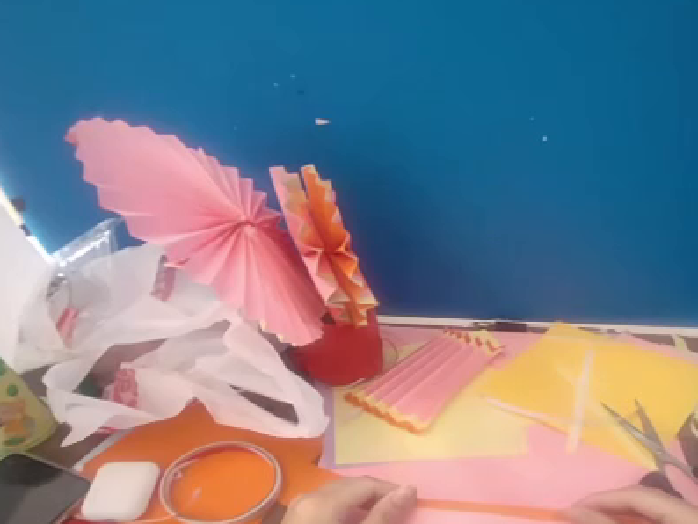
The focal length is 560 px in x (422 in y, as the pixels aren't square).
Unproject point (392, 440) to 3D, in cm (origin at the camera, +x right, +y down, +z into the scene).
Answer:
(3.3, 18.2, 40.3)

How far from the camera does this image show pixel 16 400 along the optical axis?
1.304 feet

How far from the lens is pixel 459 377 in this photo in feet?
1.517

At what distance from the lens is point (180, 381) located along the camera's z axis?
15.50 inches

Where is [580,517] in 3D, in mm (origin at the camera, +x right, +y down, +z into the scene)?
(126, 182, 269)

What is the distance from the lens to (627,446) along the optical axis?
38.1 centimetres

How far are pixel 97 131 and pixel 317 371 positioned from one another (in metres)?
0.275

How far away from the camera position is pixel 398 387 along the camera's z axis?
0.452 meters

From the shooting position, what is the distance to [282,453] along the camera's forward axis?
15.61 inches

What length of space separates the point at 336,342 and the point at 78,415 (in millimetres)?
203

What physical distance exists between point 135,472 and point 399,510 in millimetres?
208

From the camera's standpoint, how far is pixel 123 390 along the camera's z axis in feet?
1.362

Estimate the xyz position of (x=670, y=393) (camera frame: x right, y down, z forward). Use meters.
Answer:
(0.266, 0.142, 0.435)

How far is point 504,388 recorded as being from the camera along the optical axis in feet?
1.472

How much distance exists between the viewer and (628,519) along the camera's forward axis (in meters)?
0.276

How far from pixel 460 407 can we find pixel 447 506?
155mm
